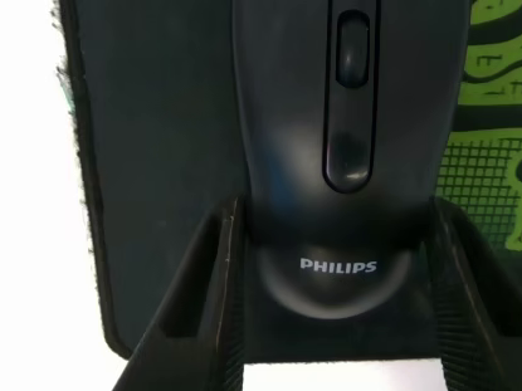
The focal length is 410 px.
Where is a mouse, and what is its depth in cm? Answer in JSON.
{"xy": [350, 63], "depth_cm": 8.8}
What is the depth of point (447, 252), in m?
0.100
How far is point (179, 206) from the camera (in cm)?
14.0
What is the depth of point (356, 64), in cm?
8.8
